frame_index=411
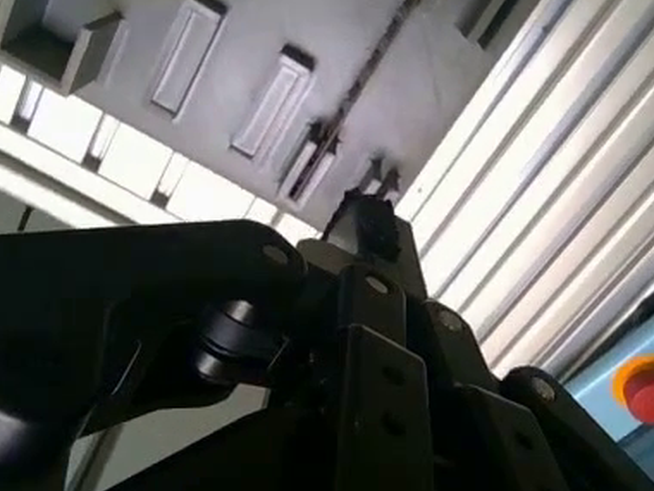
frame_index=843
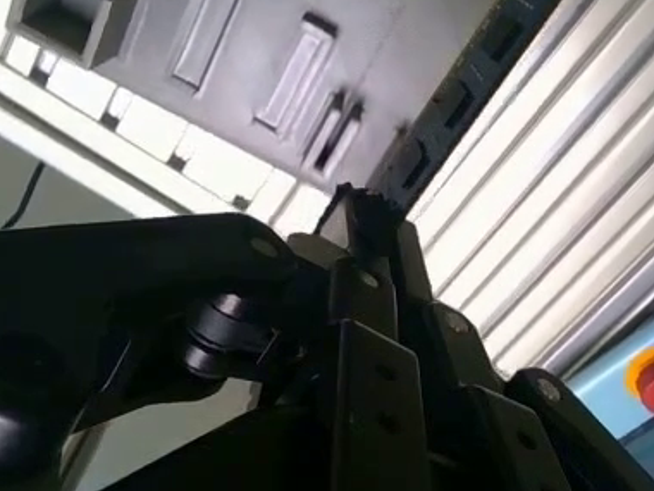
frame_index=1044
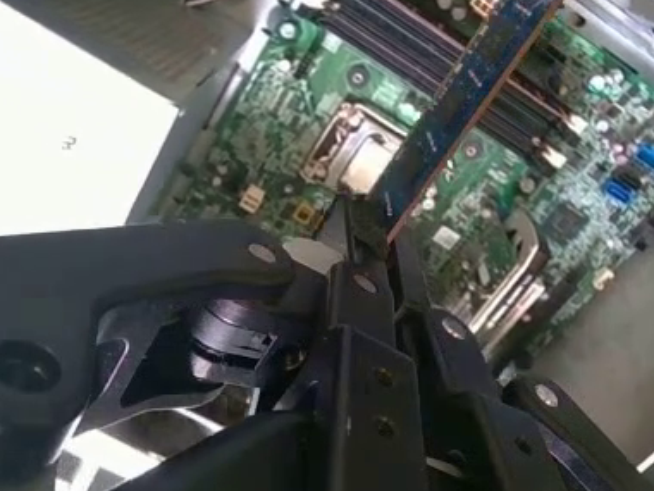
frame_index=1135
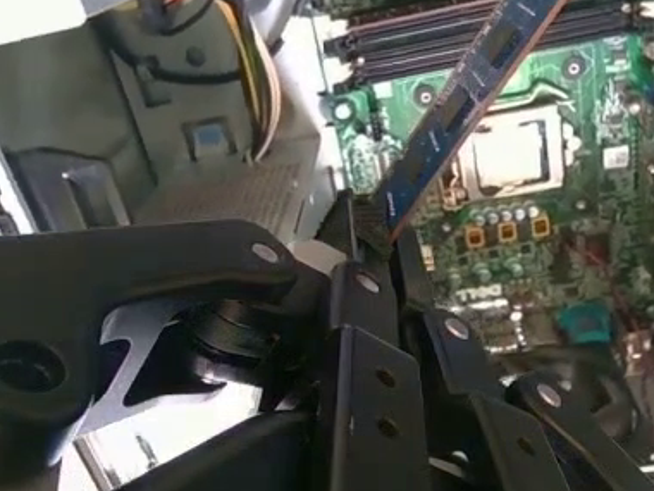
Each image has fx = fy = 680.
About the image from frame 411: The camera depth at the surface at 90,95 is 13.4 inches.
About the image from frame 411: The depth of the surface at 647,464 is 15.7 inches.
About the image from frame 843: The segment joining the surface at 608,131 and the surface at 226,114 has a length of 7.5 inches.
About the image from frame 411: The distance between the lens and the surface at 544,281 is 14.9 inches.
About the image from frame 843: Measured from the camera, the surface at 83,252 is 3.5 inches away.
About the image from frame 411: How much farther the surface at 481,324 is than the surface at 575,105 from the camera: 2.4 inches.
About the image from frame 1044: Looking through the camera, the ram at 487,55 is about 5.8 inches away.
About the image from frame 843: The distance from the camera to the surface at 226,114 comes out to 13.4 inches.
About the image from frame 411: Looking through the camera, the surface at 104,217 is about 15.0 inches away.
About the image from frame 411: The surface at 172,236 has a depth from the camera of 4.1 inches.
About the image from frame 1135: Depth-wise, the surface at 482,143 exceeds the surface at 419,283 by 8.6 inches.
